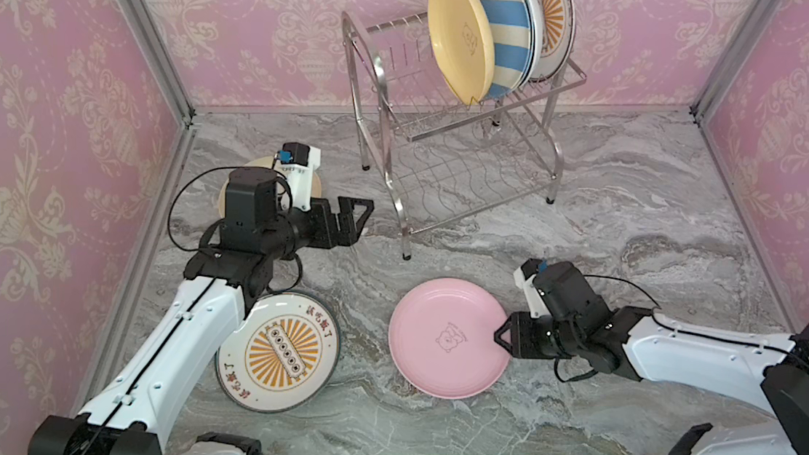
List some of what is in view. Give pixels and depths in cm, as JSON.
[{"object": "yellow plate", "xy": [461, 46], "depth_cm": 86.0}, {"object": "blue white striped plate", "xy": [513, 33], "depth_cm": 79.0}, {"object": "chrome two-tier dish rack", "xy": [441, 160], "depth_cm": 107.6}]
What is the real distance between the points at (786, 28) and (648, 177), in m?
0.37
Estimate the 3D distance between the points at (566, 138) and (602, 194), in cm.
16.4
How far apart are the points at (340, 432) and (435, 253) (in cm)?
33.8
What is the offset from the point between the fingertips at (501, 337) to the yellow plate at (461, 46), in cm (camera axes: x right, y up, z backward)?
-6.8, 47.3, 2.9
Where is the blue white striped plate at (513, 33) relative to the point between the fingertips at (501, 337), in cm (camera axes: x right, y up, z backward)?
0.1, 47.7, 9.9
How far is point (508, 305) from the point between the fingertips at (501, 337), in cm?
6.9
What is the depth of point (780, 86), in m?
1.02
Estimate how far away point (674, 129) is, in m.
1.21
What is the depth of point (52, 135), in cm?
83.6
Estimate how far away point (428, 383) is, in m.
0.85
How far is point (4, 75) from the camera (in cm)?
74.0
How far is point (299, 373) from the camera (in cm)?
86.1
